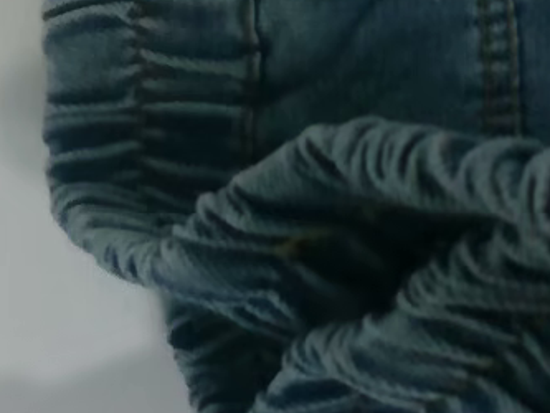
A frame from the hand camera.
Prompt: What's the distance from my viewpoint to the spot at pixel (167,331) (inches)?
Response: The camera is 8.2 in from the spot at pixel (167,331).

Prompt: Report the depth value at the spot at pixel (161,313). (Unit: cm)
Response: Estimated at 21.8 cm.

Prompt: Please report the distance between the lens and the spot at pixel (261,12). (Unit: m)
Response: Somewhere near 0.218 m.

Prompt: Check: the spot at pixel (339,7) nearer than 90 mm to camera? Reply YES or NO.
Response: NO

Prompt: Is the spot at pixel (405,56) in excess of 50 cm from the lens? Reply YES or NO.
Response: NO

